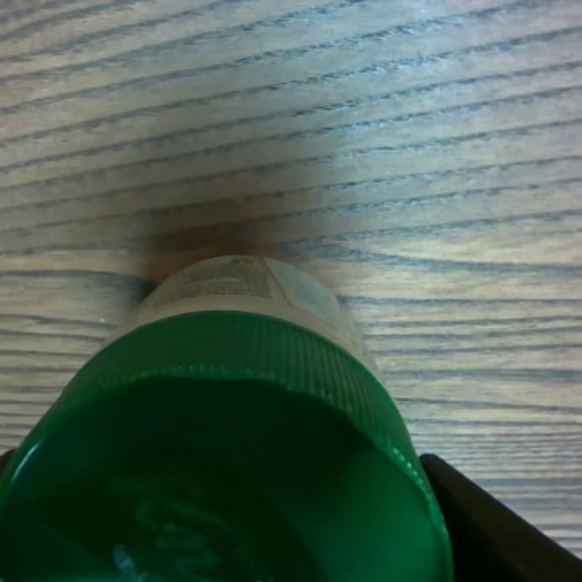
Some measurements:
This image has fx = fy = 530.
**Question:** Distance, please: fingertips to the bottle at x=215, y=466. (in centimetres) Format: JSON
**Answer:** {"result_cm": 2.6}

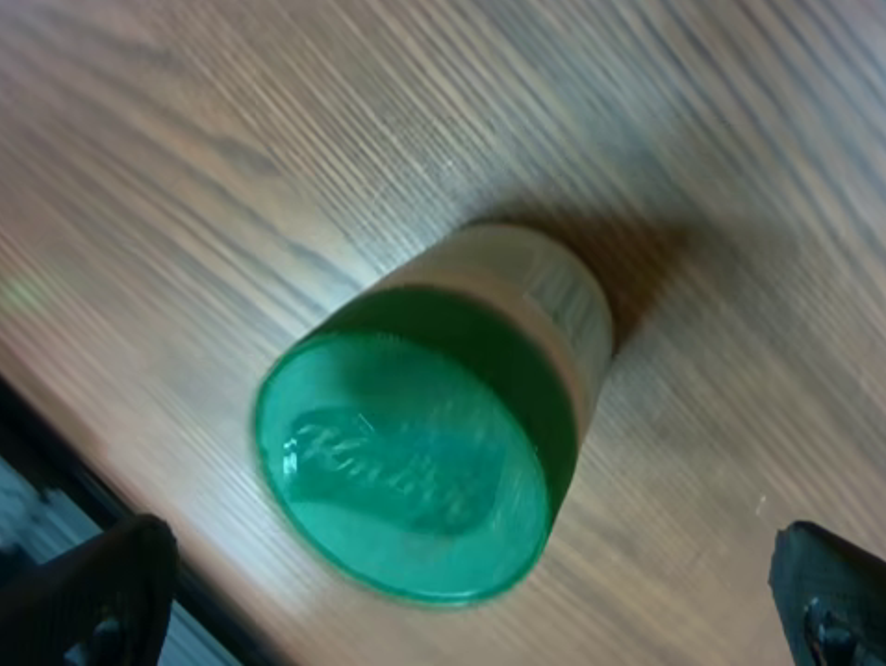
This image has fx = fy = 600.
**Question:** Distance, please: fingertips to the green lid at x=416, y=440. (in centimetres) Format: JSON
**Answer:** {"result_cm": 2.7}

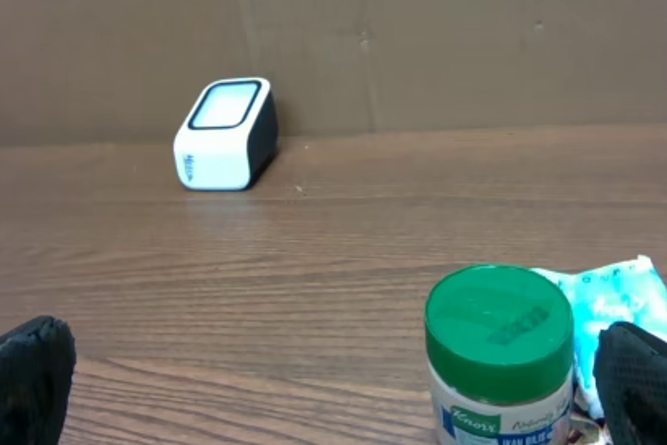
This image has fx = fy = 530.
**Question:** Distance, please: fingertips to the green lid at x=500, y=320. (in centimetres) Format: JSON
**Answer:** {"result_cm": 16.0}

